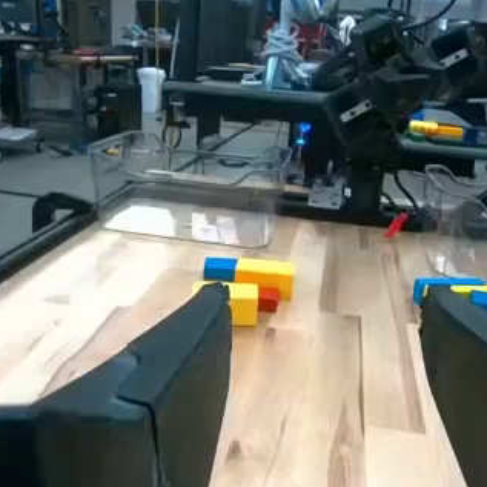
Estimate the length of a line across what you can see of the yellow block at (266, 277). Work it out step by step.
Real size: about 5.8 cm
Endpoints: (235, 274), (292, 281)
Size in the image = sqrt((292 - 235)^2 + (281 - 274)^2) = 57 px
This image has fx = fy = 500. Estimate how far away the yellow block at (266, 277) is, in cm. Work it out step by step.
Distance from the camera = focal length * real size / size in the image = 500 * 5.8 / 57 = 50.9 cm
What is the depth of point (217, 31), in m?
1.360
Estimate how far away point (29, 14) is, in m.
4.192
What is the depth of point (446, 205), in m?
0.764
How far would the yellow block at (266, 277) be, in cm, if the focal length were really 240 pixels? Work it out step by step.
Distance from the camera = focal length * real size / size in the image = 240 * 5.8 / 57 = 24.4 cm
